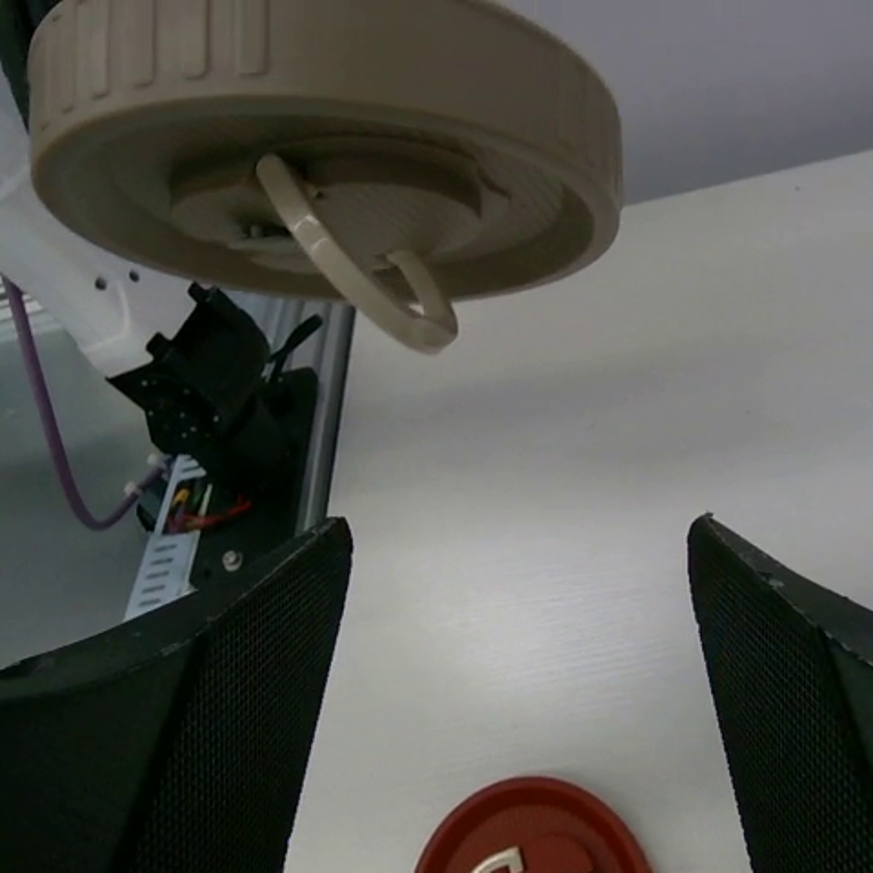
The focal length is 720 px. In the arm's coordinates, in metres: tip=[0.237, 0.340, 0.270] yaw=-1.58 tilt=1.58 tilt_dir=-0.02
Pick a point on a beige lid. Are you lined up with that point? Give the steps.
Beige lid: at (442, 131)
Where the gripper would land if it went straight down: (623, 817)
Offset right in the picture ≈ 0.005 m, ignoring height (the point only appears left of the landing spot because of the viewpoint)
Offset up in the picture ≈ 0.025 m
Picture right, in the arm's axes = (cos(yaw), sin(yaw)) = (cos(-1.58), sin(-1.58)) = (-0.009, -1.000)
Picture up, in the arm's axes = (-sin(yaw), cos(yaw)) = (1.000, -0.009)
Move = offset right × picture right + offset up × picture up = 0.005 × (-0.009, -1.000) + 0.025 × (1.000, -0.009) = (0.025, -0.005) m
New position = tip + move = (0.237, 0.340) + (0.025, -0.005) = (0.262, 0.335) m
Distance to move = √(0.025² + (-0.005)²) = 0.025 m
Lined up (within 0.02 m)? 0.025 ≥ 0.02, so no
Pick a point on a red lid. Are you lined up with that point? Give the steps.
Red lid: at (535, 822)
Where the gripper would land if it went straight down: (623, 817)
Offset right in the picture ≈ -0.042 m
Offset up in the picture ≈ 0.001 m
Picture right, in the arm's axes = (cos(yaw), sin(yaw)) = (cos(-1.58), sin(-1.58)) = (-0.009, -1.000)
Picture up, in the arm's axes = (-sin(yaw), cos(yaw)) = (1.000, -0.009)
Move = offset right × picture right + offset up × picture up = -0.042 × (-0.009, -1.000) + 0.001 × (1.000, -0.009) = (0.001, 0.042) m
New position = tip + move = (0.237, 0.340) + (0.001, 0.042) = (0.238, 0.382) m
Distance to move = √(0.001² + 0.042²) = 0.042 m
Lined up (within 0.02 m)? 0.042 ≥ 0.02, so no
